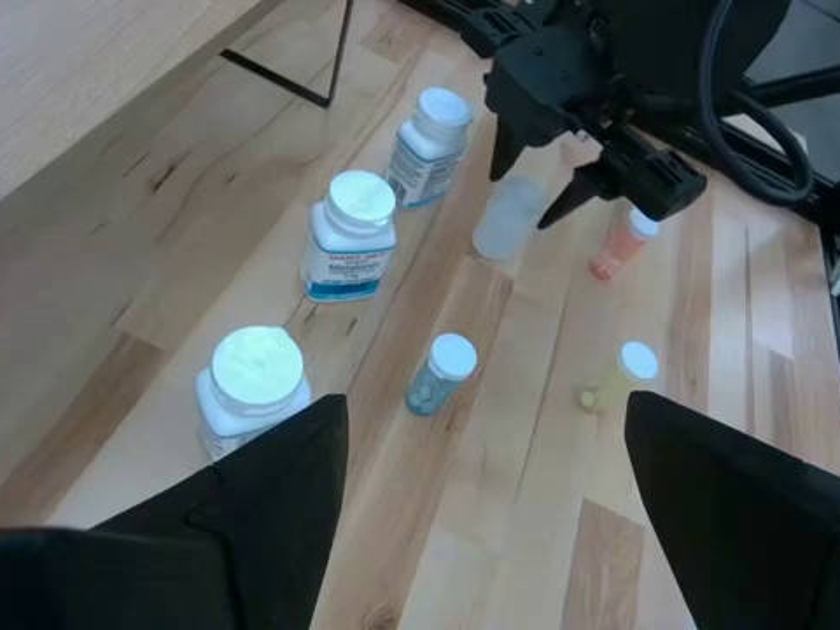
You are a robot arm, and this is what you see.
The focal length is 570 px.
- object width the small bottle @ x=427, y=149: 5 cm
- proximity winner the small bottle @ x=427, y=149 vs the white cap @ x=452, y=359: the white cap
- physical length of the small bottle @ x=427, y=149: 9 cm
